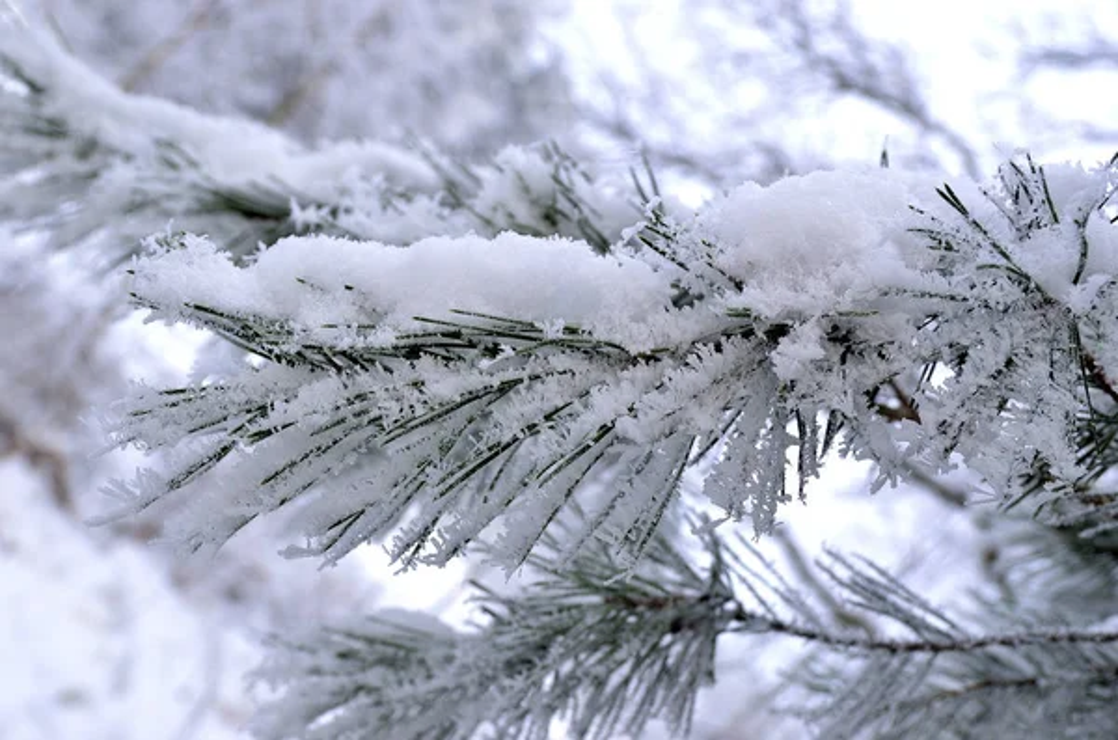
What length does the clump of snow at pixel x=412, y=282 have? I need it in millimeters. Answer: 140 millimeters.
Checking: how far is the clump of snow at pixel x=412, y=282 from my camera right now? I need it in millimeters. Answer: 290 millimeters.
